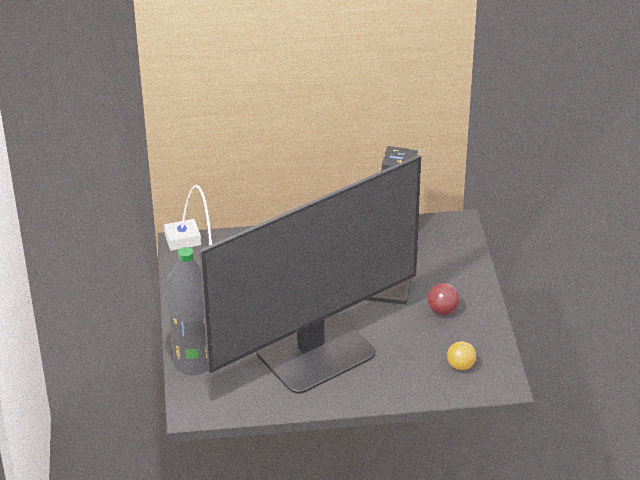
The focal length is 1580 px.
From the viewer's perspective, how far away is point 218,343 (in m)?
3.229

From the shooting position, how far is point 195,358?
3364 millimetres

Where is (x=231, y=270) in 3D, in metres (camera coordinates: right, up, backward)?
(-0.175, -0.060, -3.133)

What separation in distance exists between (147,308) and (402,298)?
1.117 m

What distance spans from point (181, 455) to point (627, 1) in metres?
2.621

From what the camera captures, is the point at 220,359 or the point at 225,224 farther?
the point at 225,224

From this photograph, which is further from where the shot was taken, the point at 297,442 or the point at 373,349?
the point at 297,442

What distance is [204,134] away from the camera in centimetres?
384.6

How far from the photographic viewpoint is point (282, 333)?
3.332 meters

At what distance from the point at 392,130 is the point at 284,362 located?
2.520 feet

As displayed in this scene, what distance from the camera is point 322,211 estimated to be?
10.487ft

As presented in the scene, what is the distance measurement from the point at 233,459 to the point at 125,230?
98.2cm

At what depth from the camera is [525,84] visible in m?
5.294

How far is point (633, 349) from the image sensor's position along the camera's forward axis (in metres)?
4.316

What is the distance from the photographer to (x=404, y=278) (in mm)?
3477

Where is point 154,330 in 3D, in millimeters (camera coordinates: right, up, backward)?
(-458, -250, -4384)

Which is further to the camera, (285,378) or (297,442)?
(297,442)
